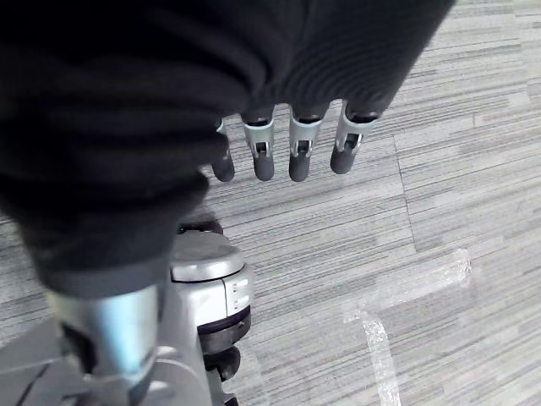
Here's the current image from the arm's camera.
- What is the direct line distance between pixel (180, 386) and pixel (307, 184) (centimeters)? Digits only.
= 52.8
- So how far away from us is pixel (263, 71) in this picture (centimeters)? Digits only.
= 7.1
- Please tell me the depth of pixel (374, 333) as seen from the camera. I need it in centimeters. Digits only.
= 67.7
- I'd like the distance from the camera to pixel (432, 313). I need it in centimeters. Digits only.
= 70.7
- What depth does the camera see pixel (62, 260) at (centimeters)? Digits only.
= 9.2
